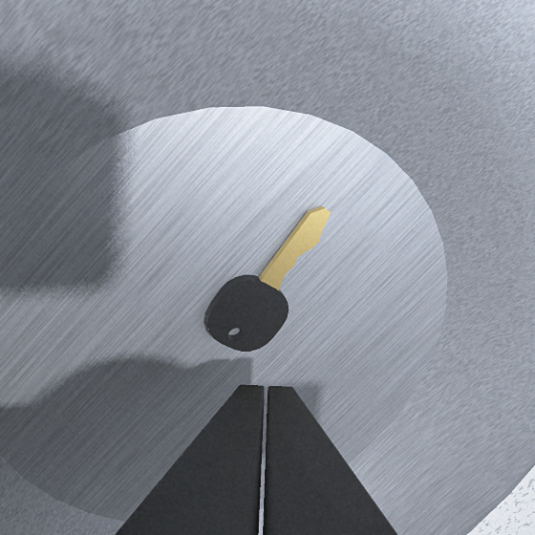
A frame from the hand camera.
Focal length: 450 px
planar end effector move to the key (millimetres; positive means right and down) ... [-1, -19]
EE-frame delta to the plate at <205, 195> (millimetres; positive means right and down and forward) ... [-14, -44, 16]
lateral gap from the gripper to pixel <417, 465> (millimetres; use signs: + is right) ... 52
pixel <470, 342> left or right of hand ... right
